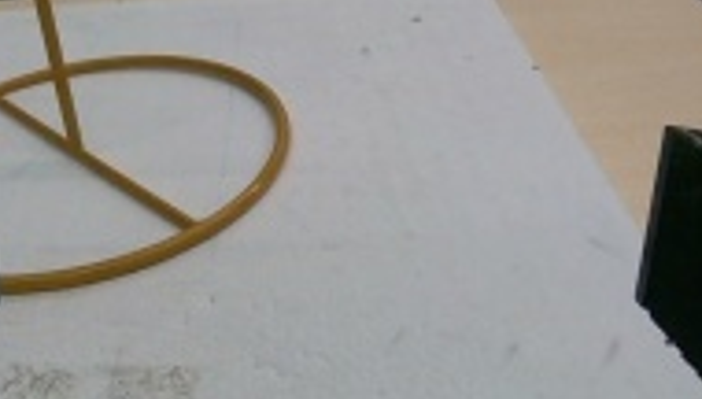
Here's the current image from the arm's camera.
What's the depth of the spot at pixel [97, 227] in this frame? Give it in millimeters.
247
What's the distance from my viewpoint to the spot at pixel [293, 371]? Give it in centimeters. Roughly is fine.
20
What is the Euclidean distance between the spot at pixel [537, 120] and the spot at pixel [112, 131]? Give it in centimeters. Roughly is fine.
16
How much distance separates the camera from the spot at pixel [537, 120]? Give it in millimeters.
302
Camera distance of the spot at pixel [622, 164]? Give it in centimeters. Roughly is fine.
31
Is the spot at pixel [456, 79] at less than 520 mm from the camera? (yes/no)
Yes
